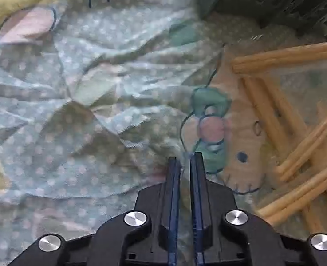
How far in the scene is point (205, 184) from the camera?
98 mm

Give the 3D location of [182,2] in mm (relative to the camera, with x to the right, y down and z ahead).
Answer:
(12, -88, 170)

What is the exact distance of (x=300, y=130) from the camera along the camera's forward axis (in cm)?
16.3

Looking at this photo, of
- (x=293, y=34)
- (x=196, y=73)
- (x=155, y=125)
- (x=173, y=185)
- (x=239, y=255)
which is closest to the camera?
(x=239, y=255)

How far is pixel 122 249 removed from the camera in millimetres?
70

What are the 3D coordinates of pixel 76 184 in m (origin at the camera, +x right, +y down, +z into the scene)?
(-0.037, 0.023, 0.112)

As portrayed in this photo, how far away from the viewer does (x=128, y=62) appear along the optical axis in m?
0.14

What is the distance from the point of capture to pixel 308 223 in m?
0.15

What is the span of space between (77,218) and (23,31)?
0.09 metres

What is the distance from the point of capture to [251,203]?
142mm

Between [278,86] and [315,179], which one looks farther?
[278,86]

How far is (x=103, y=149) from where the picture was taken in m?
0.12

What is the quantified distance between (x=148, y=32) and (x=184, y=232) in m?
0.11

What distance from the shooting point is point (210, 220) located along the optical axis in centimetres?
8.0

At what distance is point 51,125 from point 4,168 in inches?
1.14

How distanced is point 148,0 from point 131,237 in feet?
0.46

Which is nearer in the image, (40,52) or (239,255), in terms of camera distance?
(239,255)
